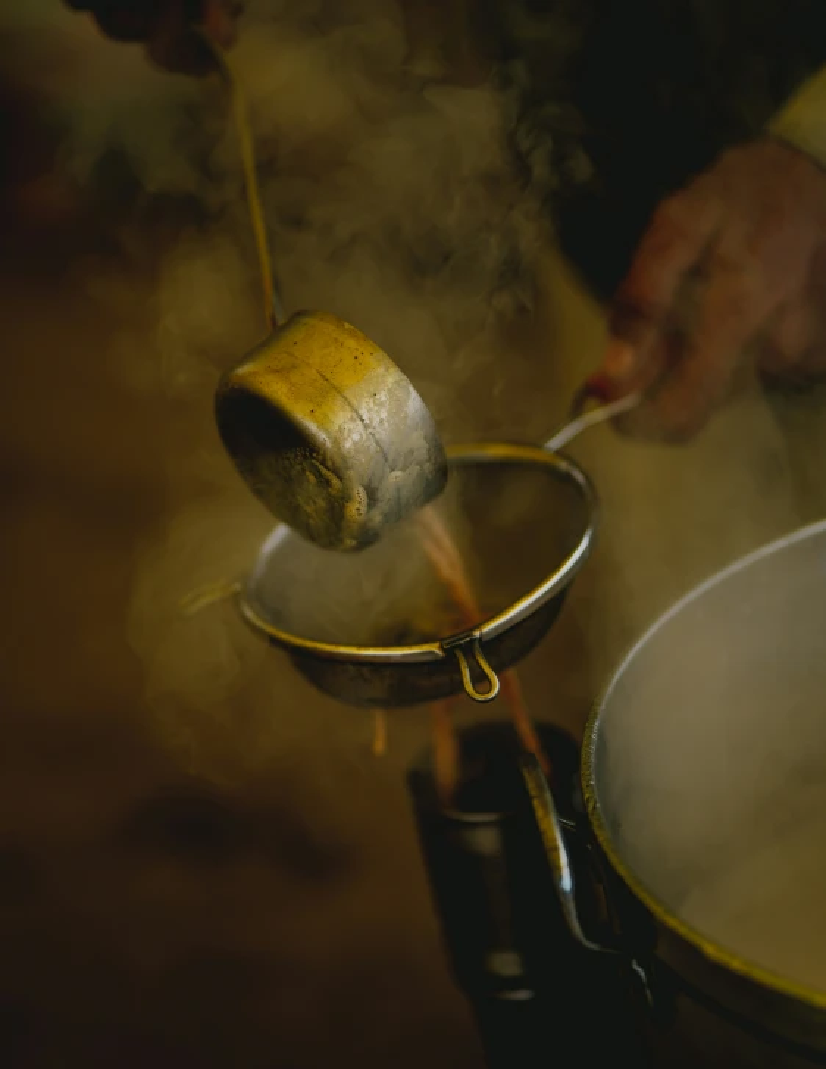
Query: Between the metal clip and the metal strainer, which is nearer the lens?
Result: metal clip
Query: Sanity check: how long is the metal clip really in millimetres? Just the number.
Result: 27
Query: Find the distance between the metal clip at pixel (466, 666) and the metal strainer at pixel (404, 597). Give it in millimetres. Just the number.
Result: 174
